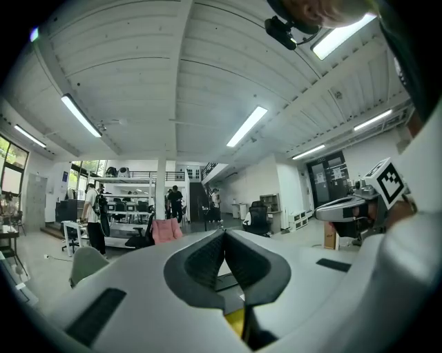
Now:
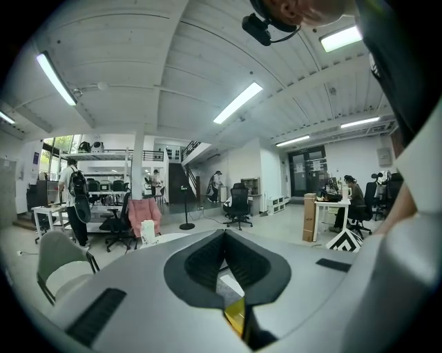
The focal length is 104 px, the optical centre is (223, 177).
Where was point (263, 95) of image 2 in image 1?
[271, 114]
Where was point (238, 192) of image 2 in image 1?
[257, 210]
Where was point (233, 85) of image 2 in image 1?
[240, 109]
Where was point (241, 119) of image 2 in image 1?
[253, 140]
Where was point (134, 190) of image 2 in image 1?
[158, 211]
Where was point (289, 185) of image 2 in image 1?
[311, 197]
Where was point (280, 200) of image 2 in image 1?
[302, 215]
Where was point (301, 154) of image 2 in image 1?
[320, 163]
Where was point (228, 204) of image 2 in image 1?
[247, 223]
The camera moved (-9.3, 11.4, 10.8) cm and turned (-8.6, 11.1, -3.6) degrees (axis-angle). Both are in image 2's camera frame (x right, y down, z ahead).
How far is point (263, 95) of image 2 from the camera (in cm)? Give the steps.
Same point in image 1: (271, 114)
Lens distortion: too large to triangulate
Depth ≈ 171.7 cm
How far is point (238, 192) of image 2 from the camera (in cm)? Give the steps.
Same point in image 1: (257, 210)
Lens distortion: small
With the camera's turn undone = (257, 210) rotated by (8.6, -11.1, 3.6) degrees = (233, 194)
Disparity in x = 233 − 238 = -5 px, too small to triangulate
Depth ≈ 287.7 cm
